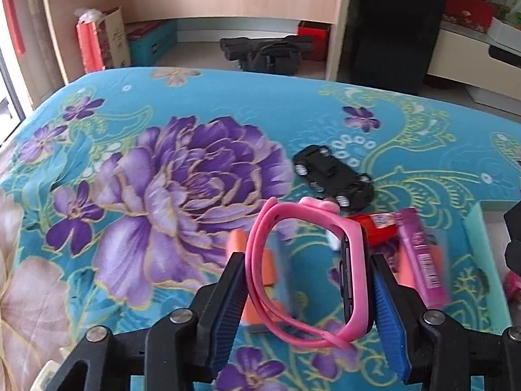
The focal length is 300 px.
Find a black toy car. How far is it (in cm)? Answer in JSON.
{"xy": [332, 180], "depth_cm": 23.9}
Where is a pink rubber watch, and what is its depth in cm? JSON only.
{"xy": [313, 210], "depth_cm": 12.6}
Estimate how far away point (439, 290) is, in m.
0.172
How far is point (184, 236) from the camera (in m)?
0.212
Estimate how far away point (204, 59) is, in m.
1.339
